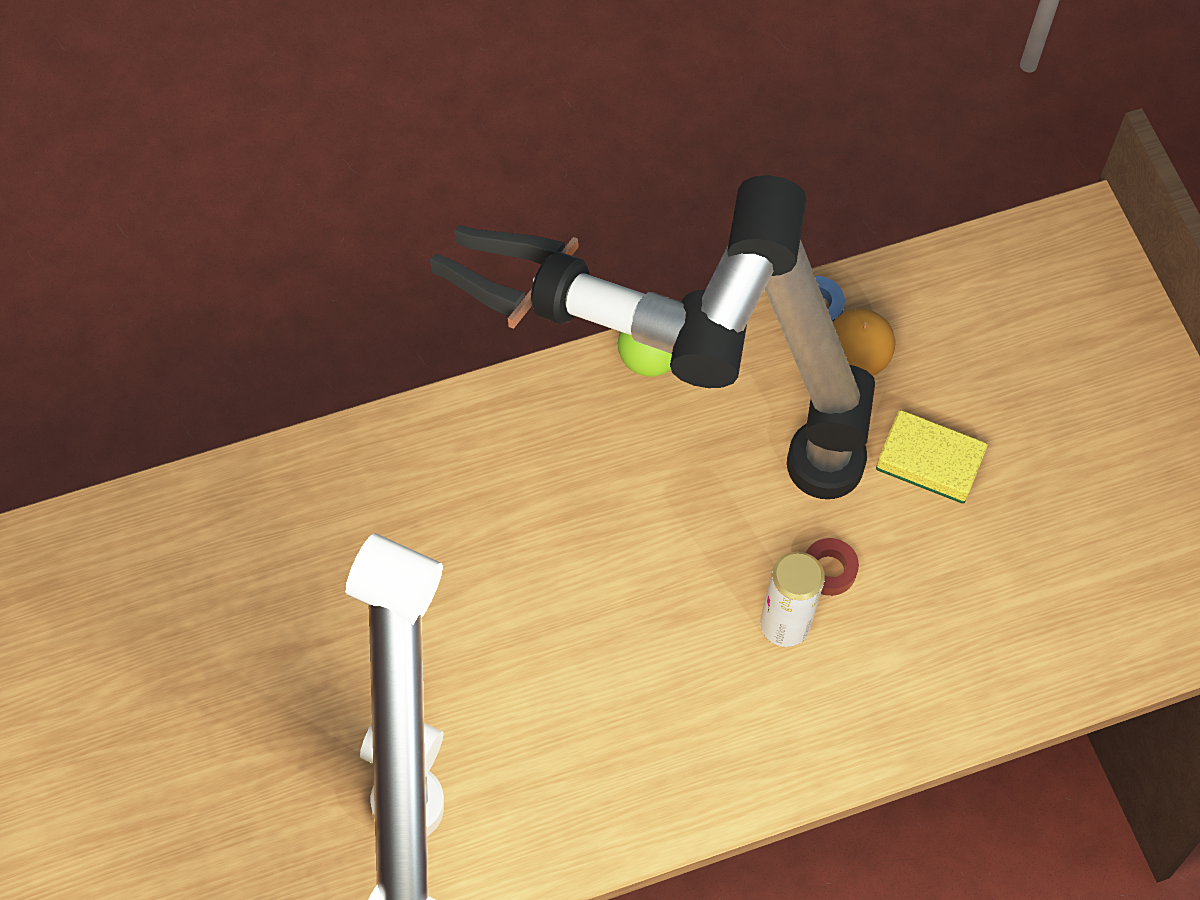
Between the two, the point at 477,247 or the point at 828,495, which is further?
the point at 828,495

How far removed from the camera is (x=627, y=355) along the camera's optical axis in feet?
8.95

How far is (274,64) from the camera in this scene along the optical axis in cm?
397.8

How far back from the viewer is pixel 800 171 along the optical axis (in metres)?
3.93

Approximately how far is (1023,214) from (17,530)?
117.7cm

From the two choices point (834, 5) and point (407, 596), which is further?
point (834, 5)

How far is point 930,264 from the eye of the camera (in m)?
2.85

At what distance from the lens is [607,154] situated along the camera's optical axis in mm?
3927

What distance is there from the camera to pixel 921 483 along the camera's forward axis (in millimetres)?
2710

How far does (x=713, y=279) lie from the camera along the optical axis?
7.613 feet

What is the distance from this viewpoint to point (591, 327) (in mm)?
3789

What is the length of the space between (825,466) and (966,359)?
0.774 feet

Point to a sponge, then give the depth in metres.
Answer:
(931, 456), 2.706 metres

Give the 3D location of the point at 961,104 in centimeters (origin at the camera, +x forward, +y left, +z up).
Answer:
(399.5, -57.4, 54.9)

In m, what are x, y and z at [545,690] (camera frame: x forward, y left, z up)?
(2.600, 0.056, -0.249)

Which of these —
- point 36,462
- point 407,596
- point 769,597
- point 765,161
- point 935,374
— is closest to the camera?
point 407,596

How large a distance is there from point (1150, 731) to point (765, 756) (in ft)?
2.97

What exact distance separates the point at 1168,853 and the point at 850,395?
1.12 metres
